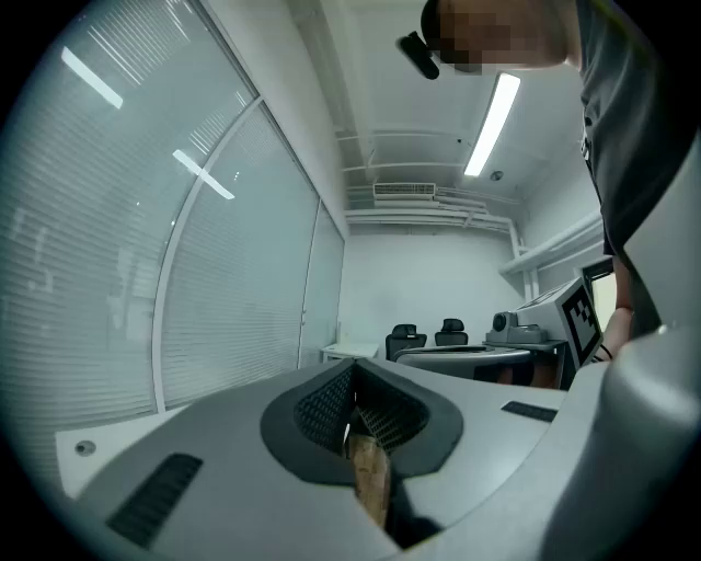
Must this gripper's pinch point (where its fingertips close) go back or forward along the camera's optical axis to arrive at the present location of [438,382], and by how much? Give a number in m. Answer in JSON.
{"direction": "back", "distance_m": 0.043}

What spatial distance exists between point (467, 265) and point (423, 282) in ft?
2.712

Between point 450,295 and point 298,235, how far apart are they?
2242 millimetres

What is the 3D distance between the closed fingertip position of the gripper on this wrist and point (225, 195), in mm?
875

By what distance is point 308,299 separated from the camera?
1.448 metres

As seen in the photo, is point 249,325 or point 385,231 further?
point 385,231

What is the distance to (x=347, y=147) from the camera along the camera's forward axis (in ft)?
6.546

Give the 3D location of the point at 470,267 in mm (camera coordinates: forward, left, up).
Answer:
(2323, -1924, 195)

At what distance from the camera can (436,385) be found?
2.62 inches

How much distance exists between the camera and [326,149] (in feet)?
5.181

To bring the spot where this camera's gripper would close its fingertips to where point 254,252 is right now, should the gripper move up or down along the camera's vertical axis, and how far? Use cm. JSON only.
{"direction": "up", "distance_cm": 20.5}

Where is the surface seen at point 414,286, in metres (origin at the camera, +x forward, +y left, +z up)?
(2.374, -0.950, -0.098)

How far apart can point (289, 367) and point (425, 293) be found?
2.028 m

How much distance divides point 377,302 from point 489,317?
5.858ft

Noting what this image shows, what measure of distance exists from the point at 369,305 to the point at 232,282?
1.904 m

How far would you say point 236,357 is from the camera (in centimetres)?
69.6

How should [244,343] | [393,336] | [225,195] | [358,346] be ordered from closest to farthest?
[225,195] < [244,343] < [393,336] < [358,346]

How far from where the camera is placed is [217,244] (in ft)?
1.965

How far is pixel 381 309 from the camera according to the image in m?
2.337

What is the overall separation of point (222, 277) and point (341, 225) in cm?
187.3

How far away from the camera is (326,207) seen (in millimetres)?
1749

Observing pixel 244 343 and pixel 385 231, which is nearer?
pixel 244 343

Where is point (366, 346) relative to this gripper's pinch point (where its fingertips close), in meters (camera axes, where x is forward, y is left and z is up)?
(1.923, -0.189, -0.809)

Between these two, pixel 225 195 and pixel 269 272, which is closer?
pixel 225 195

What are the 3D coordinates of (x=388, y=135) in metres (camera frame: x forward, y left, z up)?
(1.590, -0.449, 1.747)

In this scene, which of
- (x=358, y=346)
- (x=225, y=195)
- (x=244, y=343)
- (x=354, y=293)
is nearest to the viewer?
(x=225, y=195)

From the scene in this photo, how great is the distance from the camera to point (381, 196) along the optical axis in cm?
219.9
